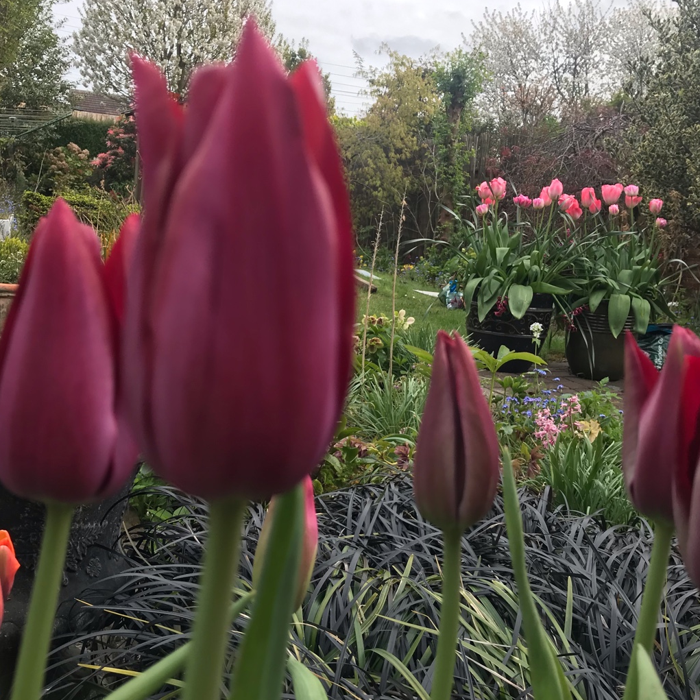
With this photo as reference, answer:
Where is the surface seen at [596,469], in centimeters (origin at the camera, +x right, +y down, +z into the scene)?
(96, 47, 269)

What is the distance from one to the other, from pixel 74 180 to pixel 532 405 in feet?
43.8

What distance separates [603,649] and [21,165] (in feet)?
56.3

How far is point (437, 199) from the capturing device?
15641 mm

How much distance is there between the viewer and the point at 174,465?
0.21 metres

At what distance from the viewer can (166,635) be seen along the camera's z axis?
1.42m

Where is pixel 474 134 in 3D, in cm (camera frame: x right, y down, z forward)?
(283, -492, 1573)

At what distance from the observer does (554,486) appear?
2727 mm

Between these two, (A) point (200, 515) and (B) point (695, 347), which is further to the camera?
(A) point (200, 515)

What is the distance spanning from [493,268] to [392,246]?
992 centimetres

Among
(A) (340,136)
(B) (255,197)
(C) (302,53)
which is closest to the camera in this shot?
(B) (255,197)

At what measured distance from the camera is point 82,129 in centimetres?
1797

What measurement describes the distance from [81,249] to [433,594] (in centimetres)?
152

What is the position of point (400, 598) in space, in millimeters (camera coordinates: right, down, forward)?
(121, 591, 1631)

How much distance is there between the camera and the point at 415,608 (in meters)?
1.66

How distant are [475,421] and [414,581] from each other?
141cm

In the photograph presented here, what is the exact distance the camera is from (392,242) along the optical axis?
49.2 ft

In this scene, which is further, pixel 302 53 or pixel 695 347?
pixel 302 53

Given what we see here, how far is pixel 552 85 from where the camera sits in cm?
1718

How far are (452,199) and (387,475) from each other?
44.4 feet

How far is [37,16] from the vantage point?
18.7 metres

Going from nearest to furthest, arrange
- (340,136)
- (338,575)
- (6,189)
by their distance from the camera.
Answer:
1. (338,575)
2. (6,189)
3. (340,136)

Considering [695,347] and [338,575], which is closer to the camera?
[695,347]
